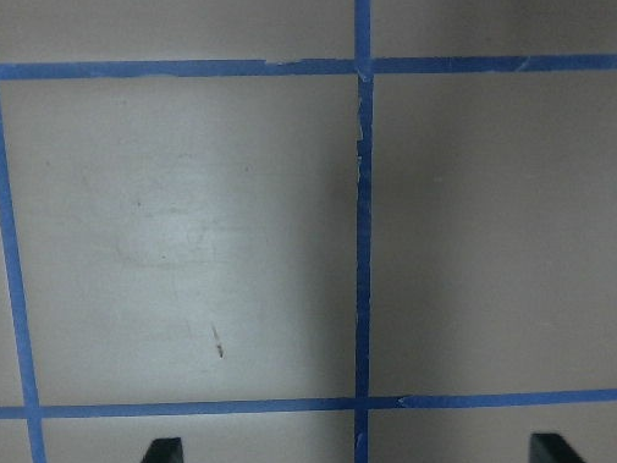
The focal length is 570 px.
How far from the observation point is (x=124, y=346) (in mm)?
405

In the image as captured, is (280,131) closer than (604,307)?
Yes

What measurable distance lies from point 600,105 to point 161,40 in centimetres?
28.9

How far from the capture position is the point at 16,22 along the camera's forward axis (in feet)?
1.167

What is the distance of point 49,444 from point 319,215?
266 millimetres

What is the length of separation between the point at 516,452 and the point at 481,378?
0.071 metres

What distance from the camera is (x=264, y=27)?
0.360 metres

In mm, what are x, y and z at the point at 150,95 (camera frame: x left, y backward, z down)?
(102, -368, -87)

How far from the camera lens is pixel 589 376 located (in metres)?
0.421

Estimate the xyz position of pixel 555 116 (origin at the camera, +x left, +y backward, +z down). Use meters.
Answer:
(-0.164, -0.378, -0.076)

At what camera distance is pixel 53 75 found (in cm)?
36.3

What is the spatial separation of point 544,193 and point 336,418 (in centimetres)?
22.1

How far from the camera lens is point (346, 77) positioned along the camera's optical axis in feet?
1.209

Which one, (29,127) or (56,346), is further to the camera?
(56,346)

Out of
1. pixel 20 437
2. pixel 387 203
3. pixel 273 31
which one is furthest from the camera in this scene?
pixel 20 437

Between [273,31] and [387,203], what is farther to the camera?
[387,203]

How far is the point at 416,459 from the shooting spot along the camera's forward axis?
1.421 ft

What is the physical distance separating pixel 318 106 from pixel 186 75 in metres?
0.087

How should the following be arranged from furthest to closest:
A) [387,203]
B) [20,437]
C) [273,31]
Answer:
[20,437]
[387,203]
[273,31]

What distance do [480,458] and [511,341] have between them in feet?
0.324

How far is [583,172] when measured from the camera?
387 millimetres

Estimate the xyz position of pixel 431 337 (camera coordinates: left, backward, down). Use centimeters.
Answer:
(-9.0, -41.1, 7.7)

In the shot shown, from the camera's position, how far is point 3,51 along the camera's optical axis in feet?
1.178
